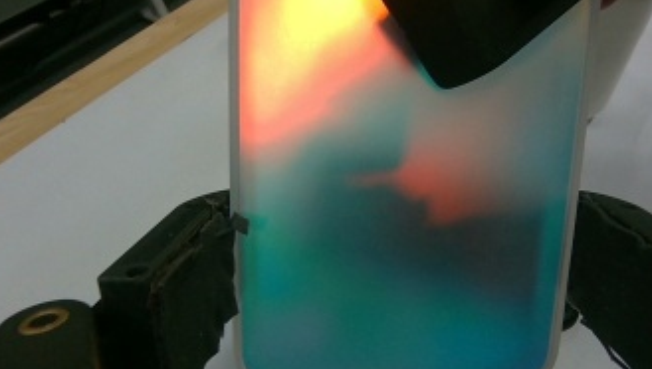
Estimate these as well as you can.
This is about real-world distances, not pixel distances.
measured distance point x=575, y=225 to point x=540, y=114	2.6 cm
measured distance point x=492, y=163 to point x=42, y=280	27.6 cm
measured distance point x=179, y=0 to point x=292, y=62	203.1 cm
